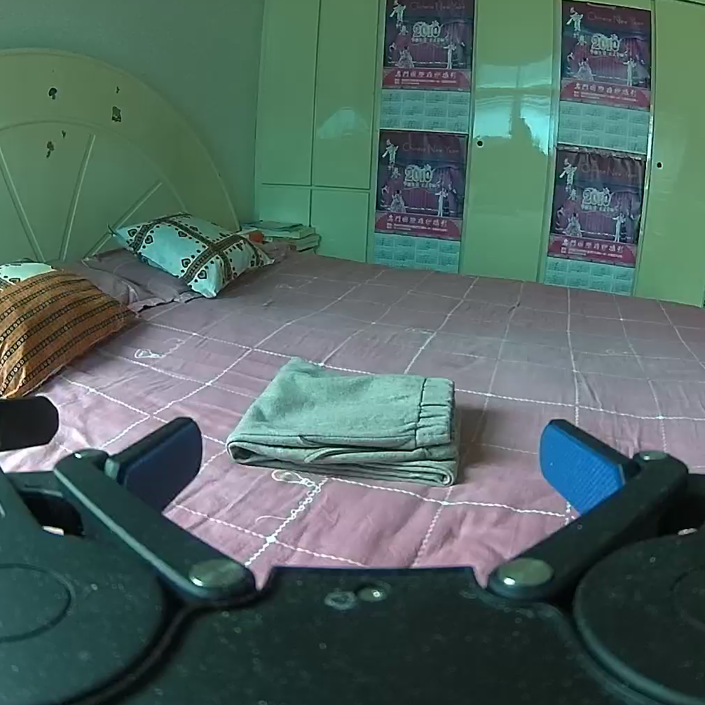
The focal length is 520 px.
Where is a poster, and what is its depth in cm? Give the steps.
Location: (419, 190)
Opposite edges: (375, 197), (463, 202)
Size in the image = √((463 − 375)² + (202 − 197)²) = 88 px
Physical size ≈ 36.8 cm
Distance from the camera = focal length × physical size / size in the image = 520 × 36.8 / 88 = 217.5 cm
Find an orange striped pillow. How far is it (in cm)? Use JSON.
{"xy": [29, 329], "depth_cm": 72.5}
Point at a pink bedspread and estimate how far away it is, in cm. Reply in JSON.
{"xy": [645, 373], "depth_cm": 89.3}
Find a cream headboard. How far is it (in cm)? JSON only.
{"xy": [6, 155], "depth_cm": 101.4}
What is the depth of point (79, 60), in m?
1.167
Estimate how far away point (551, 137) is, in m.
1.897
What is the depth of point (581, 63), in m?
1.777
